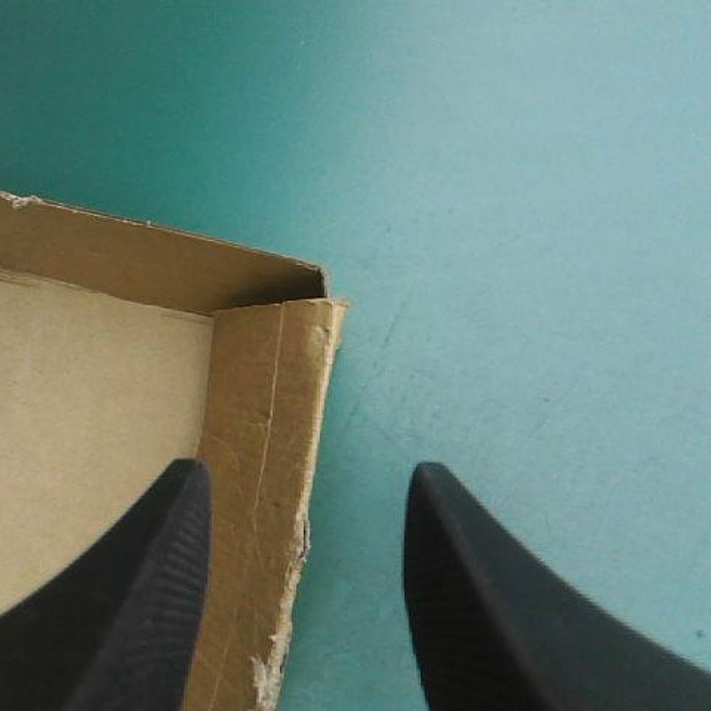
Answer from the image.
<question>Work out how far left or right the box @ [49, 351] is from the claw. (Unit: m)</question>
<answer>0.120 left</answer>
<question>Could you estimate how far the smooth teal-green cover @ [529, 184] is from the camera? (Unit: m)</question>
<answer>0.366</answer>
<question>For this frame, decide whether the end effector is aligned with the smooth teal-green cover to within 0.05 metres.</question>
<answer>no</answer>
<question>Give me the range from the camera to the box. (Unit: m)</question>
<answer>0.347</answer>
